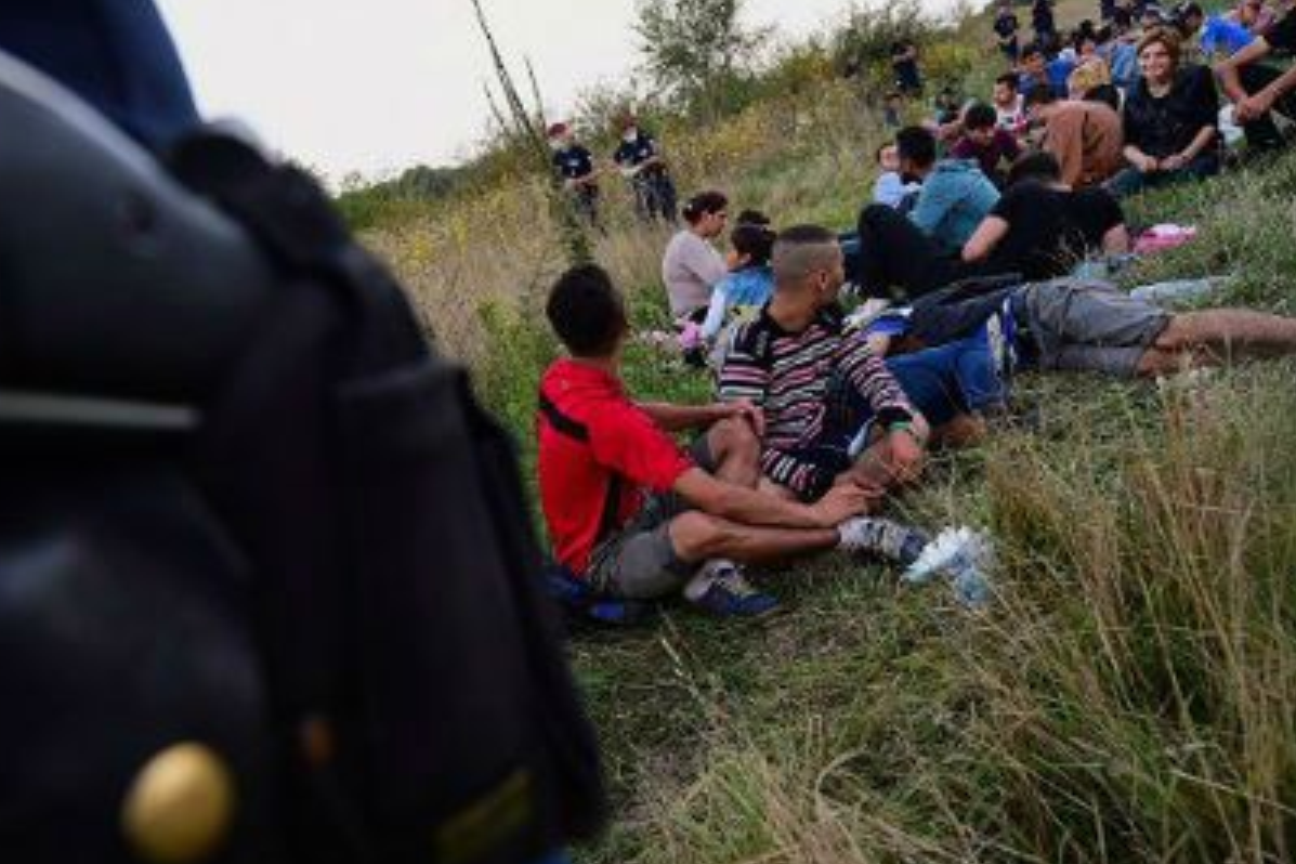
Prompt: farther from camera: the spot at x=209, y=277 than the man lying on grass at x=1122, y=326? Write 1 for yes and 0 for no.
Response: 0

Prompt: What's the range from the camera to the boy in red shirt at x=660, y=482? A rough figure will do.
Response: around 145 inches

Prompt: Estimate the camera's range to the man in striped shirt at x=820, y=381. A rough figure will do.
Response: around 166 inches

